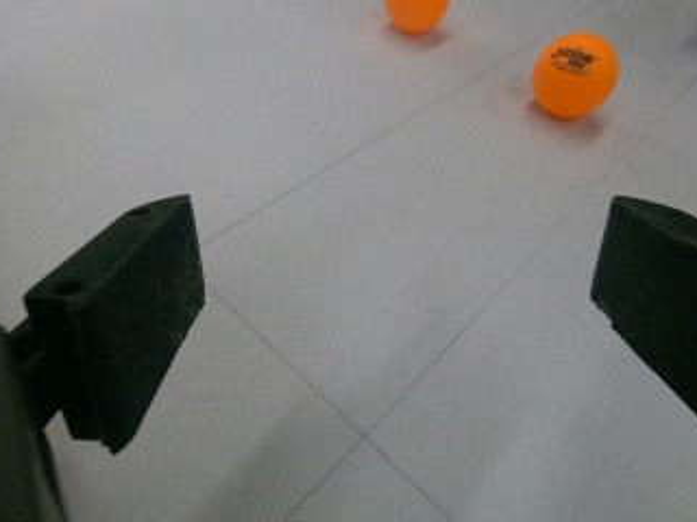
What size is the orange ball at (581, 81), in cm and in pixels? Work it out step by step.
True size ≈ 3.8 cm
Endpoints: (547, 47), (602, 102)
Size in the image = √((602 − 547)² + (102 − 47)²) = 78 px
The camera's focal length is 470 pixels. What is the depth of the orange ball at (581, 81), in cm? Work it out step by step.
Distance from the camera = focal length × true size ÷ size in the image = 470 × 3.8 ÷ 78 = 22.9 cm
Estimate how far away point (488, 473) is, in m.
0.131
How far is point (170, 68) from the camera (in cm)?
25.2
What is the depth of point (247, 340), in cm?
15.1
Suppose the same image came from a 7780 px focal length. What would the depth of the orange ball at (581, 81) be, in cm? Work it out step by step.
Distance from the camera = focal length × true size ÷ size in the image = 7780 × 3.8 ÷ 78 = 379.0 cm
